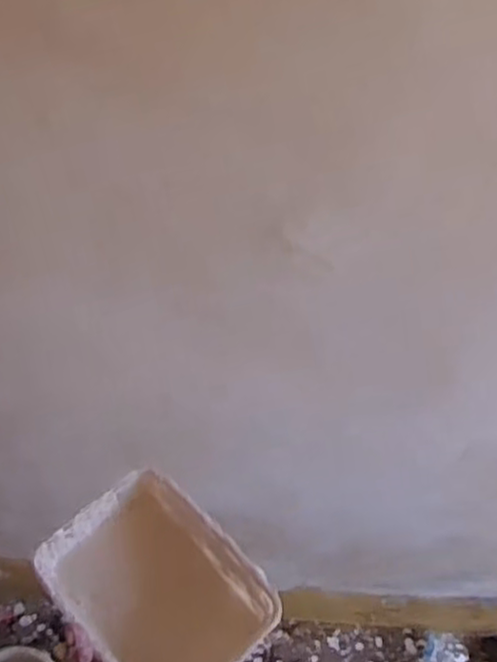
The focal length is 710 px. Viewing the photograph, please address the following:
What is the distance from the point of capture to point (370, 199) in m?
0.481

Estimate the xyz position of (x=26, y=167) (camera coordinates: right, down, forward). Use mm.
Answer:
(-150, -111, 490)

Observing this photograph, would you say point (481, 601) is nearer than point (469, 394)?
No

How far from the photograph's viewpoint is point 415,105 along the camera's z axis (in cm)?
41.3

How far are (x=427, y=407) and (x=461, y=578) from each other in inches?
20.68

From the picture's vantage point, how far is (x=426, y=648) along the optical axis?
1388 millimetres

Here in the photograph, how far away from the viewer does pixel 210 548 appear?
54.7 centimetres

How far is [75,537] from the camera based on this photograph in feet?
1.825

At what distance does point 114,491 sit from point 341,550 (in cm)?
57.5

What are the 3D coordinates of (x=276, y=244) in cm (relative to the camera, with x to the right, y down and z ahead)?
(2.2, -6.6, 53.8)

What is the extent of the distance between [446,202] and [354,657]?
1170 millimetres

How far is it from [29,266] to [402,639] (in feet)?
3.832

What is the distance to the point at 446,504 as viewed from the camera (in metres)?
0.920

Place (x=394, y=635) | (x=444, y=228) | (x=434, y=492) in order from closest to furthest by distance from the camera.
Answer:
(x=444, y=228) < (x=434, y=492) < (x=394, y=635)

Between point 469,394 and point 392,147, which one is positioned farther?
point 469,394

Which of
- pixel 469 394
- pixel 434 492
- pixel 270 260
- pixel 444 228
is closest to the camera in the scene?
pixel 444 228

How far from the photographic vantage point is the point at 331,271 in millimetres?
553

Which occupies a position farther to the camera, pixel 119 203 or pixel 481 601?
pixel 481 601

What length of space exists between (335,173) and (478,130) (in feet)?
0.306

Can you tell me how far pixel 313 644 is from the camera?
4.563 ft

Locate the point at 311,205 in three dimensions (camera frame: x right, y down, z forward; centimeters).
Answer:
(4.4, -8.7, 49.2)

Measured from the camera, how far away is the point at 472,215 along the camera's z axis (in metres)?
0.486

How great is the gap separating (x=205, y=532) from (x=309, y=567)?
0.632 metres
